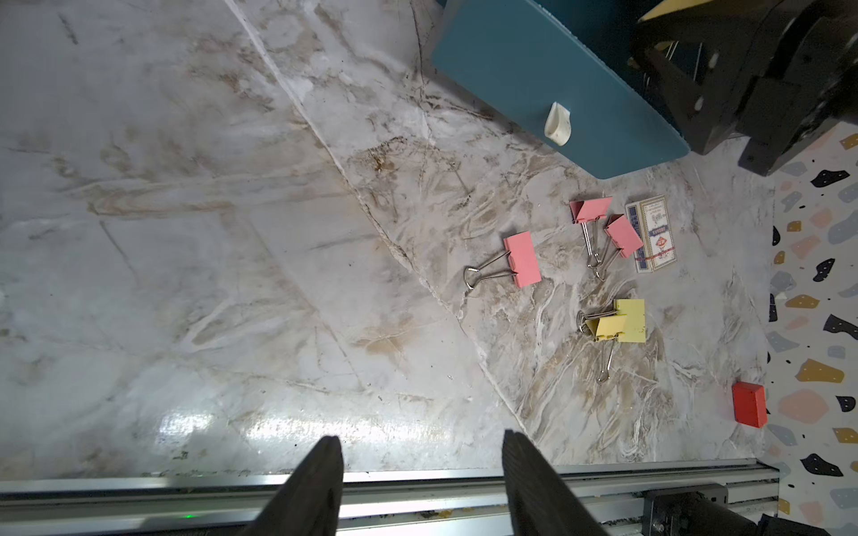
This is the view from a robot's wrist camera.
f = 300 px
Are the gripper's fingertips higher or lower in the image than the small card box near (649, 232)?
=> lower
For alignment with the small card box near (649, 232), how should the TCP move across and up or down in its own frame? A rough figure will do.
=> right: 0.29 m, down: 0.04 m
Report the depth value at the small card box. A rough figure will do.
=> roughly 0.39 m
